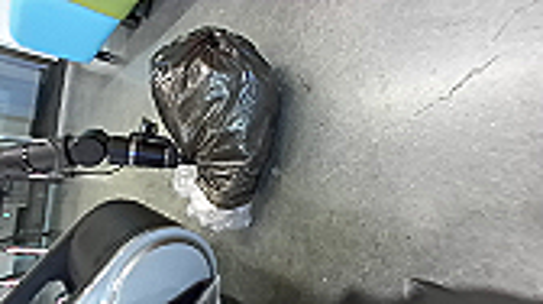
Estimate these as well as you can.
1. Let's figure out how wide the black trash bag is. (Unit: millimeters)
199 mm.
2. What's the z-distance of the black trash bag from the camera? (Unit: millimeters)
483 mm.
